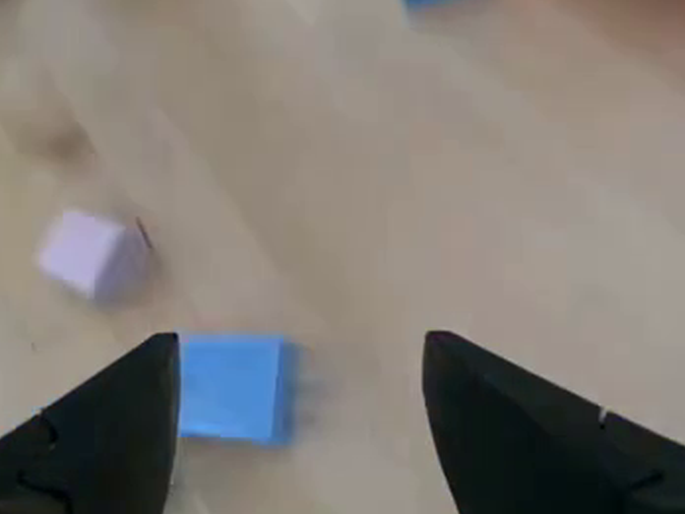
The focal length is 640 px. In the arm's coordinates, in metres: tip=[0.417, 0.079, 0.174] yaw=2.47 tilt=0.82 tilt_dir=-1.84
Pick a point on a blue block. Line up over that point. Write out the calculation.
Blue block: pixel (233, 388)
Going straight down, the gripper lands at: (444, 445)
Gap right in the picture ~ -0.083 m
Gap up in the picture ~ 0.024 m
Picture right, in the arm's axes = (cos(yaw), sin(yaw)) = (cos(2.47), sin(2.47)) = (-0.783, 0.622)
Picture up, in the arm's axes = (-sin(yaw), cos(yaw)) = (-0.622, -0.783)
Move = gap right * picture right + gap up * picture up = -0.083 * (-0.783, 0.622) + 0.024 * (-0.622, -0.783) = (0.050, -0.070) m
Target = tip + move = (0.417, 0.079) + (0.050, -0.070) = (0.467, 0.009) m
Distance to move = sqrt(0.050**2 + (-0.070)**2) = 0.086 m
Lined up to begin with (within 0.02 m)? 0.086 >= 0.02, so no
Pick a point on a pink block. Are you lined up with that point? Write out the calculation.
Pink block: pixel (91, 253)
Going straight down, the gripper lands at: (444, 445)
Gap right in the picture ~ -0.163 m
Gap up in the picture ~ 0.099 m
Picture right, in the arm's axes = (cos(yaw), sin(yaw)) = (cos(2.47), sin(2.47)) = (-0.783, 0.622)
Picture up, in the arm's axes = (-sin(yaw), cos(yaw)) = (-0.622, -0.783)
Move = gap right * picture right + gap up * picture up = -0.163 * (-0.783, 0.622) + 0.099 * (-0.622, -0.783) = (0.066, -0.179) m
Target = tip + move = (0.417, 0.079) + (0.066, -0.179) = (0.483, -0.100) m
Distance to move = sqrt(0.066**2 + (-0.179)**2) = 0.191 m
Lined up (within 0.02 m)? 0.191 >= 0.02, so no
